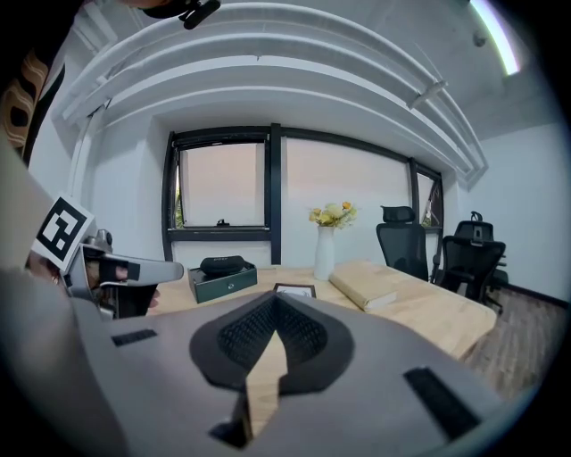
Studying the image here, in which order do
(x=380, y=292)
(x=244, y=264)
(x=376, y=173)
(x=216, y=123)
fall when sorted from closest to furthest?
(x=380, y=292) < (x=244, y=264) < (x=216, y=123) < (x=376, y=173)

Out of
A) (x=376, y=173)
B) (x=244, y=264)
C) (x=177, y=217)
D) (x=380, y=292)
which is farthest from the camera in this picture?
(x=376, y=173)

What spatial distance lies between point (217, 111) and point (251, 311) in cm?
115.3

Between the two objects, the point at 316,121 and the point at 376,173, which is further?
the point at 376,173

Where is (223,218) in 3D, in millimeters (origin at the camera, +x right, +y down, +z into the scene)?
(-500, -86, 1124)

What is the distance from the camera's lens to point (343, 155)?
111.9 centimetres

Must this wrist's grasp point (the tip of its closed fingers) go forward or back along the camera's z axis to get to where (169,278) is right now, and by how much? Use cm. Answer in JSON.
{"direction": "forward", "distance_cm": 2.5}

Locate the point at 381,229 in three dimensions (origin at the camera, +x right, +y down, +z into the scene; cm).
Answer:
(76.0, 1.4, 87.9)

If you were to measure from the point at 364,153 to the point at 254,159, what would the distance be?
3.612 feet

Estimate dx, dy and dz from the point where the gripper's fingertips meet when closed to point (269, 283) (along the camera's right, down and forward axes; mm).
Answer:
(-38, 175, 423)

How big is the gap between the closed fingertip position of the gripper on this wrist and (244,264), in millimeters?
405

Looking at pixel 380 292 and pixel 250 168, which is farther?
pixel 250 168

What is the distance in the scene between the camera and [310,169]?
3.541 feet

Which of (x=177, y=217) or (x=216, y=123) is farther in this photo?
(x=177, y=217)

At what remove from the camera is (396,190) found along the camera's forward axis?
4.057ft

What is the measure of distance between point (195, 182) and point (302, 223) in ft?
3.275

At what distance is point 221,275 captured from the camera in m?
0.430

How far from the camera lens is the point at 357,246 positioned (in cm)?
115.6

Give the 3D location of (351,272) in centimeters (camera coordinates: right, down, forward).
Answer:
(29.3, 18.4, 50.2)

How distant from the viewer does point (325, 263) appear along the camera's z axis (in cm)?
53.9

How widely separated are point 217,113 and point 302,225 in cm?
106.8

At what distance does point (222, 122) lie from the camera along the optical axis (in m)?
0.845

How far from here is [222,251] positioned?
1032 mm

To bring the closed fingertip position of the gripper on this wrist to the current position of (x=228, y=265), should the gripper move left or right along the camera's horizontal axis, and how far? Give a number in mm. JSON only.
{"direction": "left", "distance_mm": 171}

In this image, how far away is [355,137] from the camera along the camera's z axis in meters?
1.054

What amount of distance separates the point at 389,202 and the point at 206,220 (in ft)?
6.088

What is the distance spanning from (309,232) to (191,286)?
897 mm
